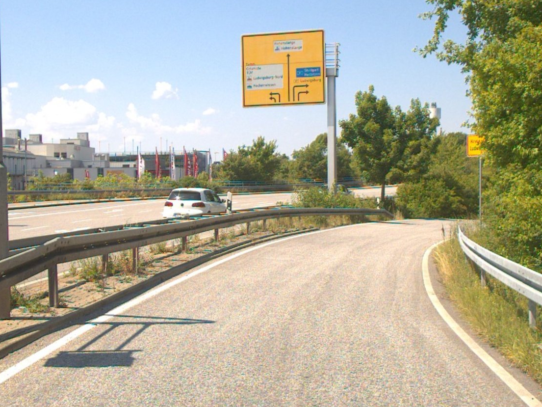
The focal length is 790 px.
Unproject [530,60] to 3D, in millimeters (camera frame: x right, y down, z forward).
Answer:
(3758, -1978, 11622)

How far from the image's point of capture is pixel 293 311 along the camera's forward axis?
10.4m

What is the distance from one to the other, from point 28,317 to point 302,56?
31.8 meters

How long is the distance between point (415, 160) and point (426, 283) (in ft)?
113

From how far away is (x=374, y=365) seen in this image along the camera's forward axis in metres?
7.36

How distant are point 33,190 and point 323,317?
58006 mm

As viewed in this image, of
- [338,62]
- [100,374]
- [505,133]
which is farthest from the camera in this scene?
[338,62]

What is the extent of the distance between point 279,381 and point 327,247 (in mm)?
15870

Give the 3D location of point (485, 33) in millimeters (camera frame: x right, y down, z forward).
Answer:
(3820, -2889, 14271)

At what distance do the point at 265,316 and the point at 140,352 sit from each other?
266cm

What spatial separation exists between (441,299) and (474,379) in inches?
209

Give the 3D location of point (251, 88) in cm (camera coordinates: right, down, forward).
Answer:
(-98, -552, 3986)

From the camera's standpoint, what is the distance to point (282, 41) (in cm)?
3948

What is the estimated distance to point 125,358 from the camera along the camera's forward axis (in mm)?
7081

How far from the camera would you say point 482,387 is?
664cm

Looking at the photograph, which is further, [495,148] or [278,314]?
[495,148]

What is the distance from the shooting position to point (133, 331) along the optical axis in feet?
27.8

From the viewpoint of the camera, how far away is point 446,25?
13.6 m

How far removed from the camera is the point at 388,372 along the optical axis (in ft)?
23.3

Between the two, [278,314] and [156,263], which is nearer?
[278,314]

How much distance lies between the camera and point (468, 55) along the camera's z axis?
1354cm

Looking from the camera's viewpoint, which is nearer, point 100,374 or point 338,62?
point 100,374

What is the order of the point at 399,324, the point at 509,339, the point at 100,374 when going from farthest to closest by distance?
the point at 399,324 → the point at 509,339 → the point at 100,374
